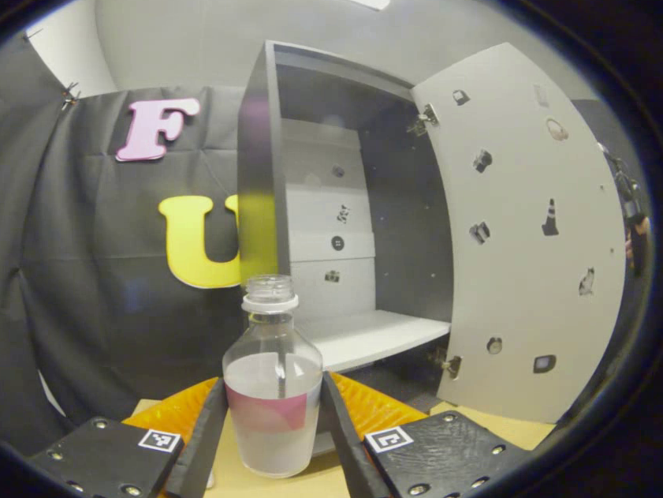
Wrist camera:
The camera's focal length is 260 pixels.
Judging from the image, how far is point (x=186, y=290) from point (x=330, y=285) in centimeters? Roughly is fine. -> ~41 centimetres.
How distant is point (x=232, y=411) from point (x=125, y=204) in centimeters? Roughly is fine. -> ~78 centimetres.
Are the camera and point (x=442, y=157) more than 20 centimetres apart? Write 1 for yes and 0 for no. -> 1
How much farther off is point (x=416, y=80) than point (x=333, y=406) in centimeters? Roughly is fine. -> ~38 centimetres.
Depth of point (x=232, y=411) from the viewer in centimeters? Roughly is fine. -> ~12 centimetres.
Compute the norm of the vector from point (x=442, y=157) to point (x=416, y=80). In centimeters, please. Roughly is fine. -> ~26 centimetres.
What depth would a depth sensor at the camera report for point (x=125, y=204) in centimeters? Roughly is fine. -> ~58 centimetres.
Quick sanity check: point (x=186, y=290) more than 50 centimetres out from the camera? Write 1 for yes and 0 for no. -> 1
